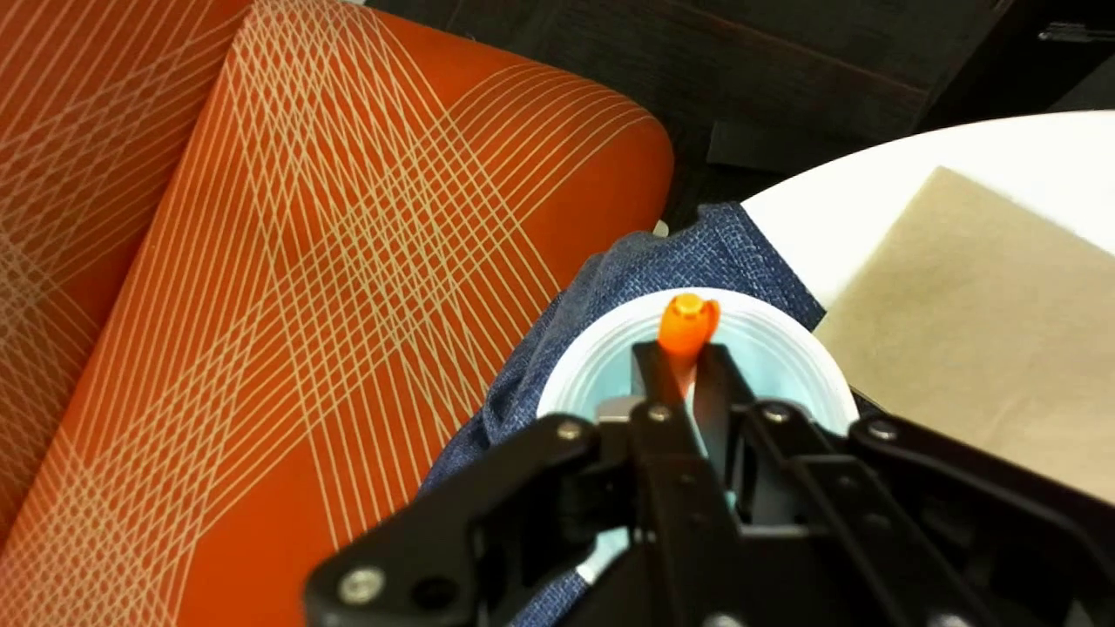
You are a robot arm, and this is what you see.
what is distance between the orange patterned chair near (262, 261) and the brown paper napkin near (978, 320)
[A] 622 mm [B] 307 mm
[A] 622 mm
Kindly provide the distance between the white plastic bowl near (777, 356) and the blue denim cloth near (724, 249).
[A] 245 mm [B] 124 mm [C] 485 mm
[B] 124 mm
